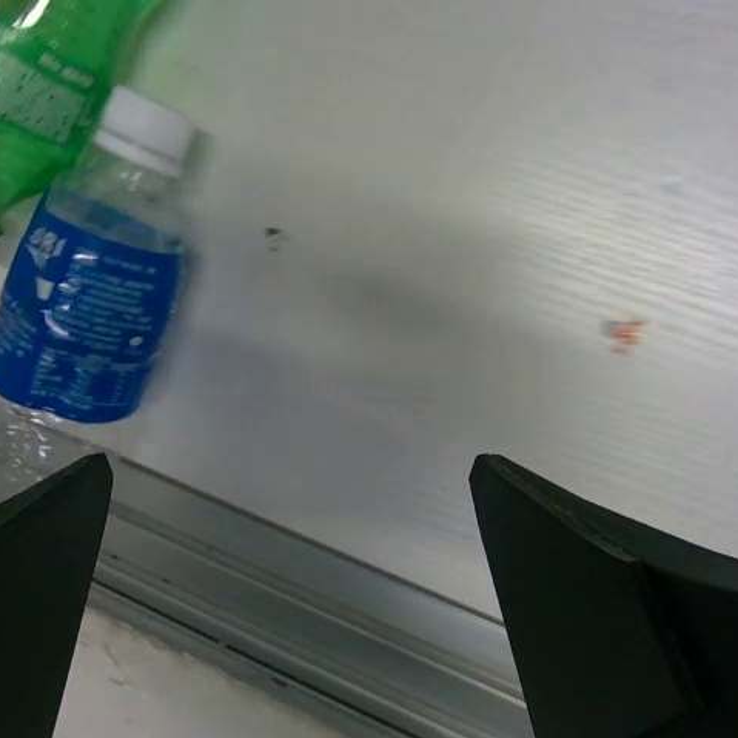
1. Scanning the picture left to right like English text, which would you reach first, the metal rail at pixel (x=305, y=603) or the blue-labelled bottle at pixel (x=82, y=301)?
The blue-labelled bottle
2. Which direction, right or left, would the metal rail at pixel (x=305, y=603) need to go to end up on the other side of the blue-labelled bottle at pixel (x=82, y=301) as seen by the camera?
Left
